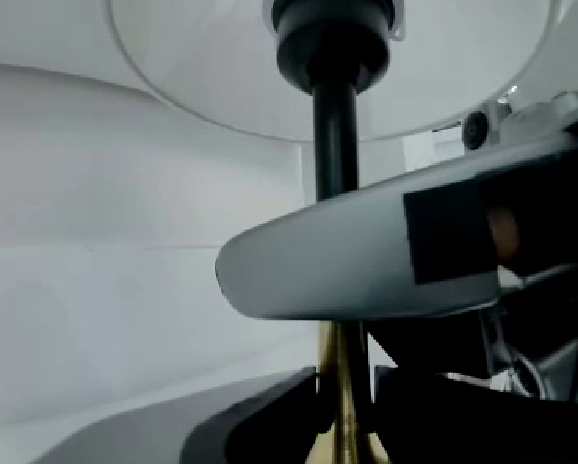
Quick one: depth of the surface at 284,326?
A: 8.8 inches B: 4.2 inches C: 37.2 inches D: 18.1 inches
D
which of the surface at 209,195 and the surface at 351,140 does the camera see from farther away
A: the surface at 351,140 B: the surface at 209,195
B
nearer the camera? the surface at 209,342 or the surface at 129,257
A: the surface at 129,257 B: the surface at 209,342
A
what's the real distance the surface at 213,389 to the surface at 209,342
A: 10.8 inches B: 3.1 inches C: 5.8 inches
B
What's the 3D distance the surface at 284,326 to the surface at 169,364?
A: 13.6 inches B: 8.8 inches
B
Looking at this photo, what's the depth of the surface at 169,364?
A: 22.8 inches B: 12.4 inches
B
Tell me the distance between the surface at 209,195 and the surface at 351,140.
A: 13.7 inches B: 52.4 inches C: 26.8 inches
A
